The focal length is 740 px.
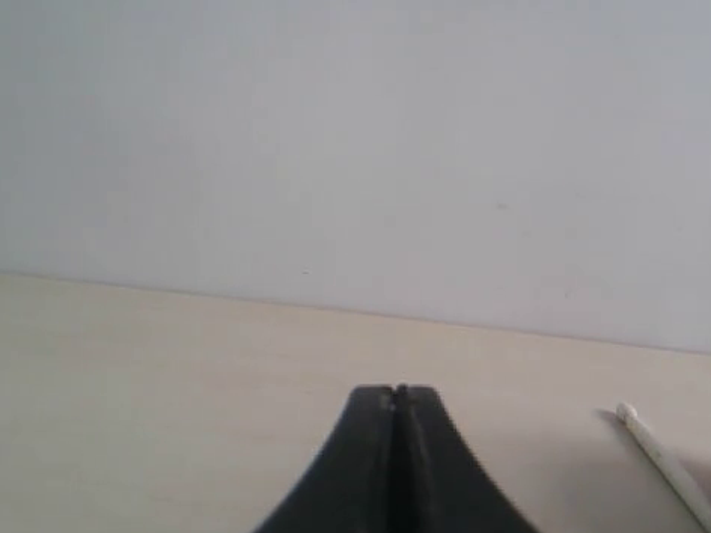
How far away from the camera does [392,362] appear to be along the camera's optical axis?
2.062ft

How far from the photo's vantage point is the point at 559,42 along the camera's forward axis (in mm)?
618

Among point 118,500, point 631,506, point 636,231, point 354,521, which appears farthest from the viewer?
point 636,231

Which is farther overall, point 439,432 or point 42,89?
point 42,89

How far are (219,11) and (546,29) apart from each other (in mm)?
273

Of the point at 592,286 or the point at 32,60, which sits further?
the point at 592,286

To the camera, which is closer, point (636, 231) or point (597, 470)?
point (597, 470)

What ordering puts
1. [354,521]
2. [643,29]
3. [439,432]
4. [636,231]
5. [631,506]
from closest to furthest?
[354,521] → [439,432] → [631,506] → [643,29] → [636,231]

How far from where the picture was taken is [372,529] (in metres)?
0.078

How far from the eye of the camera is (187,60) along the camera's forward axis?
633 millimetres

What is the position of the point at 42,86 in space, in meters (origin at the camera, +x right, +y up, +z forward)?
(-0.264, 0.153, 0.644)

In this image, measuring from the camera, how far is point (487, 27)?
2.017 feet

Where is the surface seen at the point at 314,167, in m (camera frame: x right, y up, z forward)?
(-0.037, 0.089, 0.667)

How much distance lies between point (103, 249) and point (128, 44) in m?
0.190

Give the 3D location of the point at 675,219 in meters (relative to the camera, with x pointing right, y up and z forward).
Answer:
(0.298, 0.044, 0.679)

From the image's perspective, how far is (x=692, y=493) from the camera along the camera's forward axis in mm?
493

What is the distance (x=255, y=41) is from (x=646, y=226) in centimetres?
39.2

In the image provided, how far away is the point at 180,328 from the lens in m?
0.641

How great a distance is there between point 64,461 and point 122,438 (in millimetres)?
38

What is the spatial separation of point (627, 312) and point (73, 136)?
0.539 m

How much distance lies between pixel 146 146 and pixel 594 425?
1.455 feet

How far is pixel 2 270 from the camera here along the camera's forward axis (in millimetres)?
712

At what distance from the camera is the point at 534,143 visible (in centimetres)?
65.4
